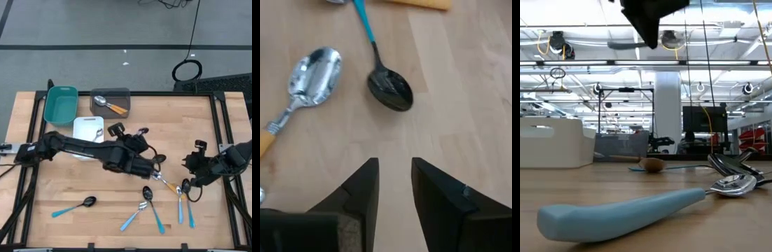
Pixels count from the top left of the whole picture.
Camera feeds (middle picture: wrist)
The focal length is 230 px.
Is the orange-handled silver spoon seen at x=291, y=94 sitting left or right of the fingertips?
The orange-handled silver spoon seen at x=291, y=94? left.
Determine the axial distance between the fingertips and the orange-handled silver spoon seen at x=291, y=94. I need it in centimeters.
I'd say 10.8 centimeters.
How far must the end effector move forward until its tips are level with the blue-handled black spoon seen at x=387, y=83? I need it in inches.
Approximately 4.7 inches.
